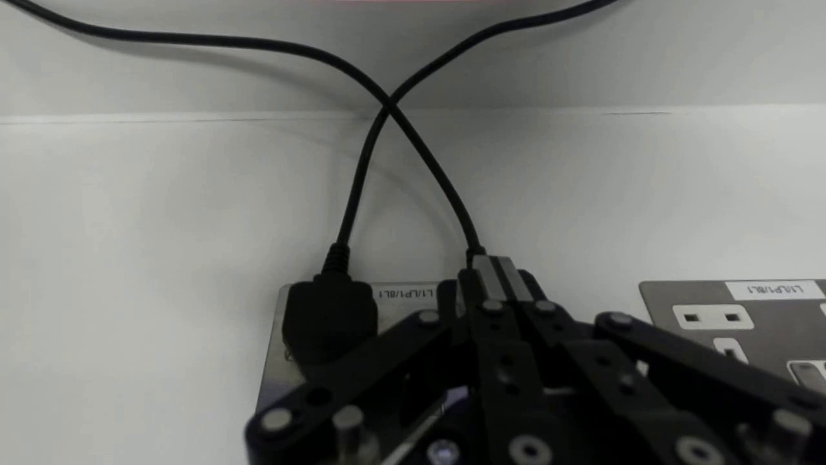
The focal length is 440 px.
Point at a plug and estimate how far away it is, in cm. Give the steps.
Location: (331, 312)
Endpoints: (282, 336), (365, 283)
Size in the image = sqrt((365 - 282)^2 + (336 - 283)^2) = 98 px
True size ≈ 4.8 cm
Distance from the camera = focal length * true size / size in the image = 440 * 4.8 / 98 = 21.6 cm
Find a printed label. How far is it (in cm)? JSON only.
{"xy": [746, 289], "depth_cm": 25.0}
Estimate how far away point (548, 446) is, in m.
0.07
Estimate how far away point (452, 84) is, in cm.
33.8
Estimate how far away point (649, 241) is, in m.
0.27
